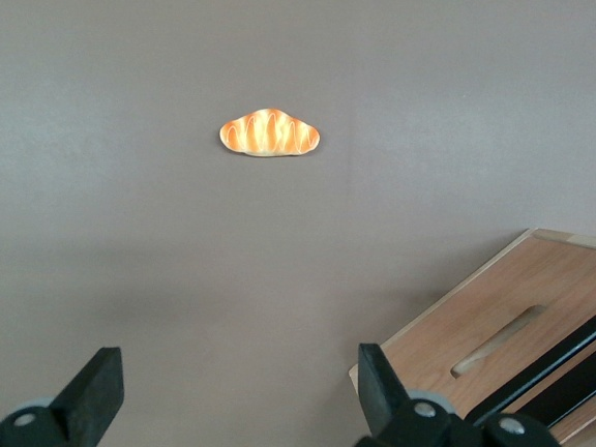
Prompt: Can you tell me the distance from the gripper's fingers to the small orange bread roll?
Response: about 15.5 inches

